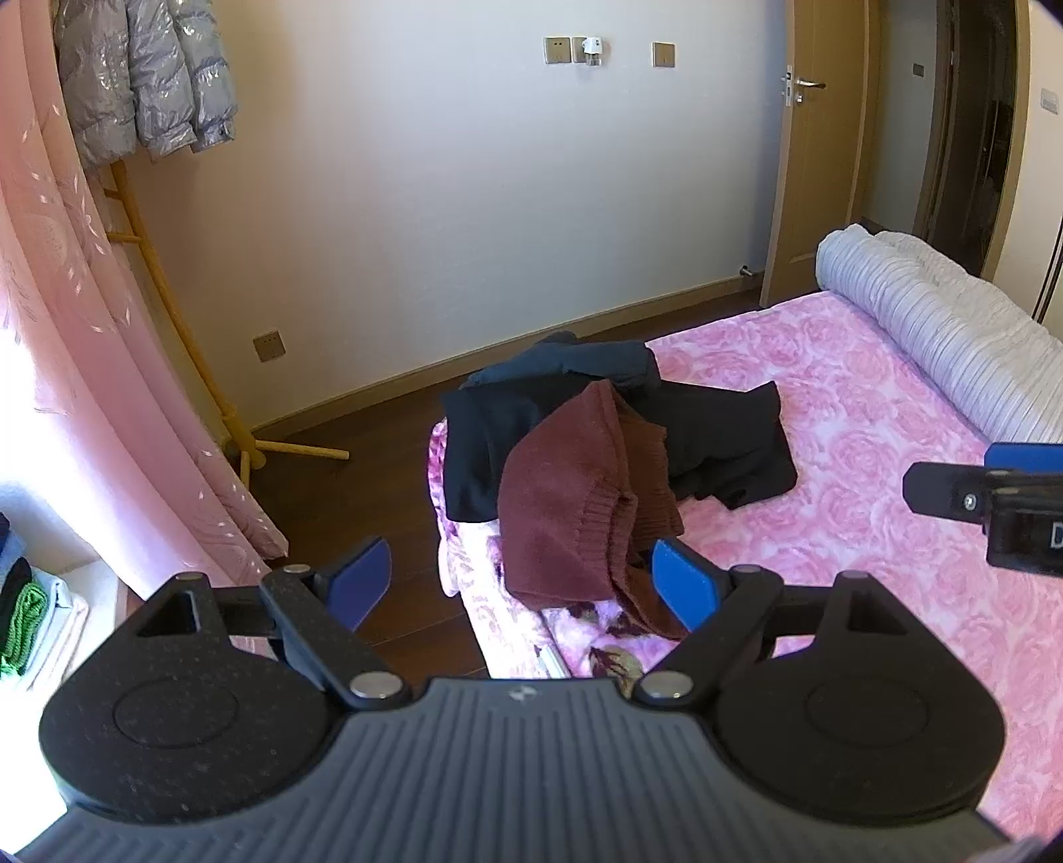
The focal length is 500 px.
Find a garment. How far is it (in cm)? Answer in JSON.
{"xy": [577, 516], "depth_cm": 40.3}
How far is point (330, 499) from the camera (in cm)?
128.2
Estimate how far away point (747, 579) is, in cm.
9.3
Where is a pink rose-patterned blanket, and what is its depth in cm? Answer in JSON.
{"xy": [862, 415], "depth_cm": 63.3}
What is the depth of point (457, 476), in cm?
53.5
